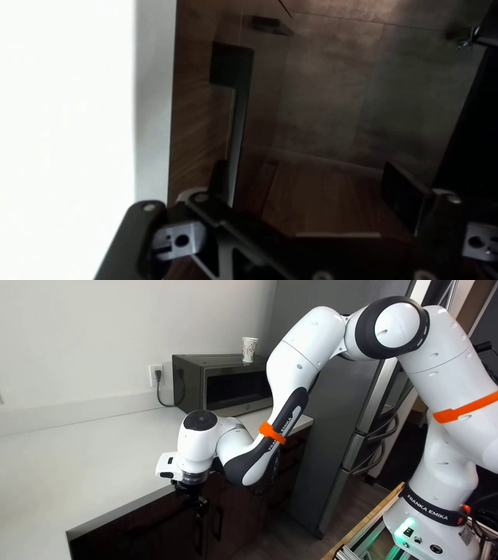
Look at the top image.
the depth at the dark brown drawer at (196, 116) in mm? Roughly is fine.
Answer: 227
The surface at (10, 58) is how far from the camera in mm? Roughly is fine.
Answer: 127
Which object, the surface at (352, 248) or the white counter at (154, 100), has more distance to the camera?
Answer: white counter at (154, 100)
